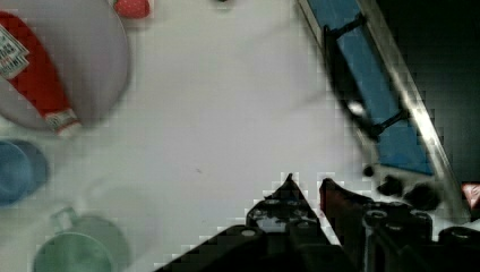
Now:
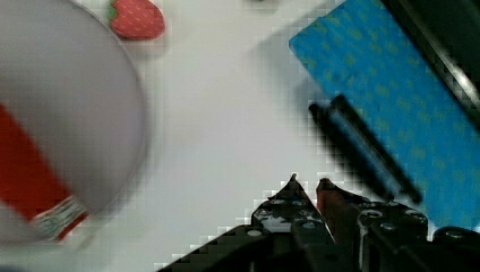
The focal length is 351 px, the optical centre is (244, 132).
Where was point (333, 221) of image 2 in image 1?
on the gripper
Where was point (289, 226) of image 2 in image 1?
on the gripper
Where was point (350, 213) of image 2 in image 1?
on the gripper
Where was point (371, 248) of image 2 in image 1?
on the gripper
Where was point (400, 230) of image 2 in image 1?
on the gripper
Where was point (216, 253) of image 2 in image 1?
on the gripper
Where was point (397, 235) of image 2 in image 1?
on the gripper
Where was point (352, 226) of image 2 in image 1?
on the gripper
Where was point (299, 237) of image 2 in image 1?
on the gripper
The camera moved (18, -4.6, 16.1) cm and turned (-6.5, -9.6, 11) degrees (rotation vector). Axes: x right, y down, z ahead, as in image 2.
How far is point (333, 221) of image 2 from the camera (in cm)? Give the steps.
Same point in image 1: it moves with the camera, so can't triangulate
Estimated depth ≈ 14.5 cm
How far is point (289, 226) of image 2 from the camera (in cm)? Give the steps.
Same point in image 1: it moves with the camera, so can't triangulate
Estimated depth ≈ 11.2 cm
